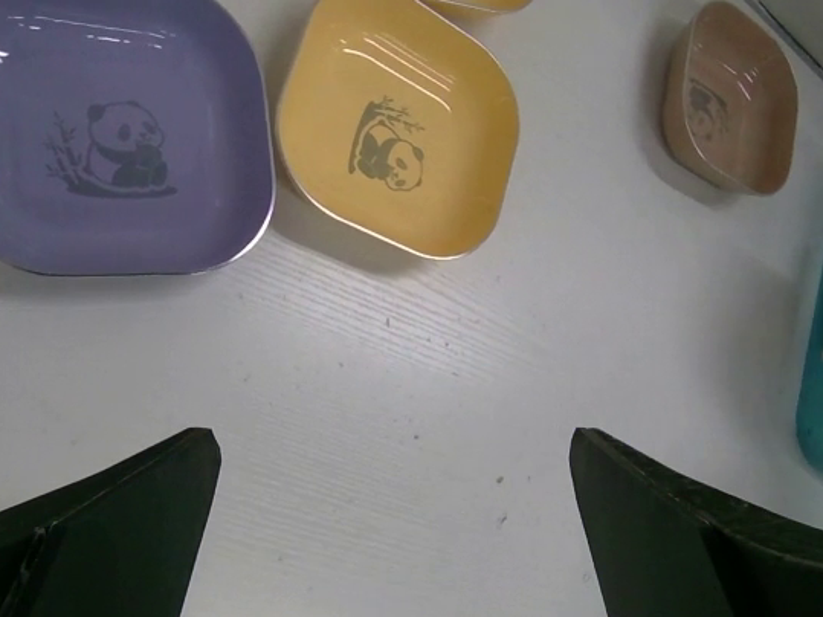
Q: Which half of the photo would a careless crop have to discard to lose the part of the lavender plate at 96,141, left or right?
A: left
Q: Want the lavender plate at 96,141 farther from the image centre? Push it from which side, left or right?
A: right
